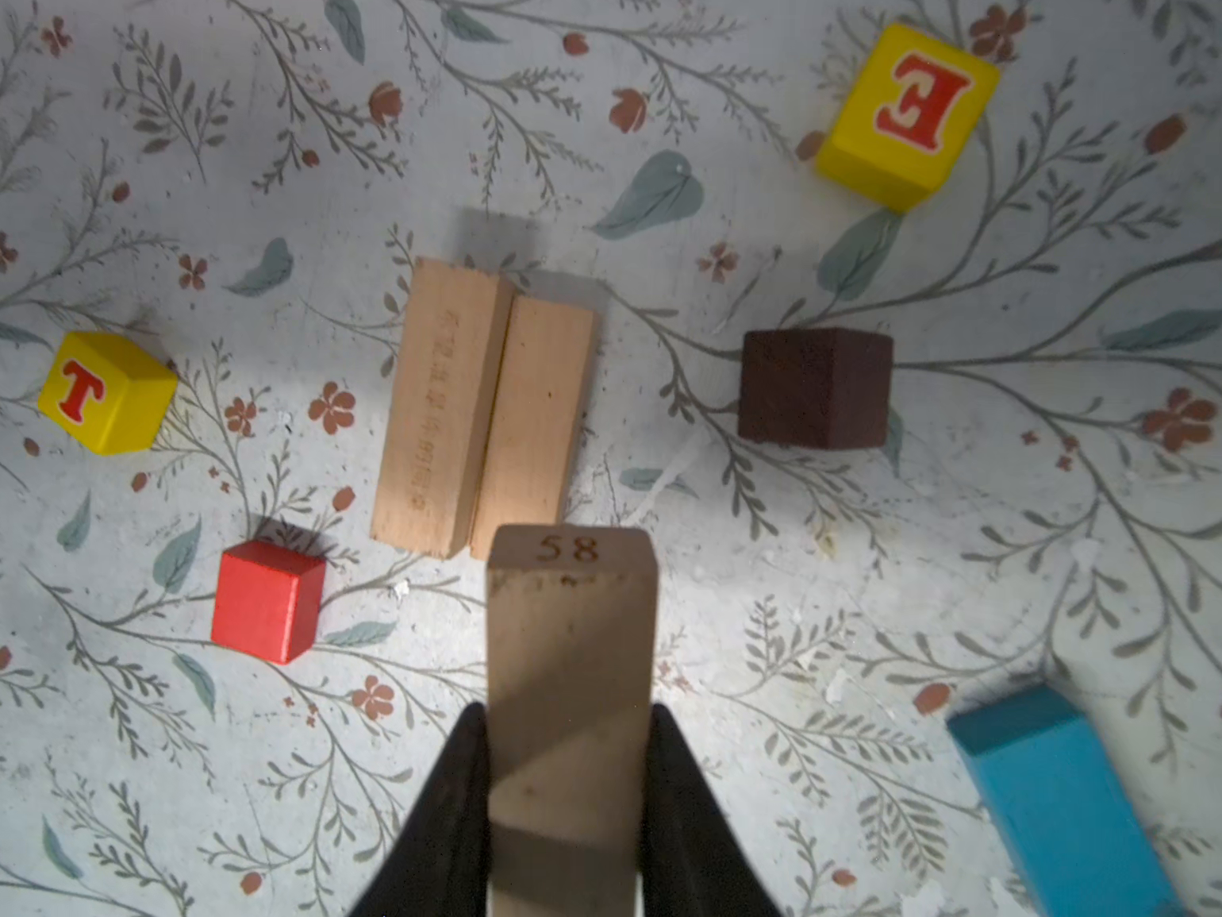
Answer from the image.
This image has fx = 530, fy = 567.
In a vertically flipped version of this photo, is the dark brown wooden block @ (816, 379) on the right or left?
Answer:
Right.
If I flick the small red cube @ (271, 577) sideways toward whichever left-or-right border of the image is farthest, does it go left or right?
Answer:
Right.
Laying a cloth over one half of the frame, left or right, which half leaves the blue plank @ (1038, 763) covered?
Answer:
Right.
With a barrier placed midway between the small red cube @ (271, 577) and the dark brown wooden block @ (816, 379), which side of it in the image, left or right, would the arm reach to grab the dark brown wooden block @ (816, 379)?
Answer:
Right.
